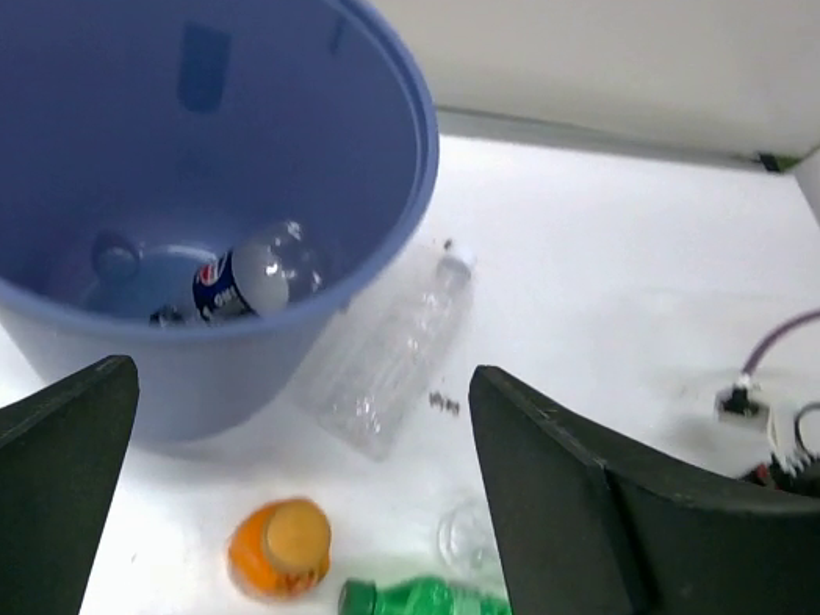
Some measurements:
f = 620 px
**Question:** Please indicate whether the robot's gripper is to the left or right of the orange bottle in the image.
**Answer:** right

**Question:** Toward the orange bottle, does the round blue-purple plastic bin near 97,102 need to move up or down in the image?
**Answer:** down

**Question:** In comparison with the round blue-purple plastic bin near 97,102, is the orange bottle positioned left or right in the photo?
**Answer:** right

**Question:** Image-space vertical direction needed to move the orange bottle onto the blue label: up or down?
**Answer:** up

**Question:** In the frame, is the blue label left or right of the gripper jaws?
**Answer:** left

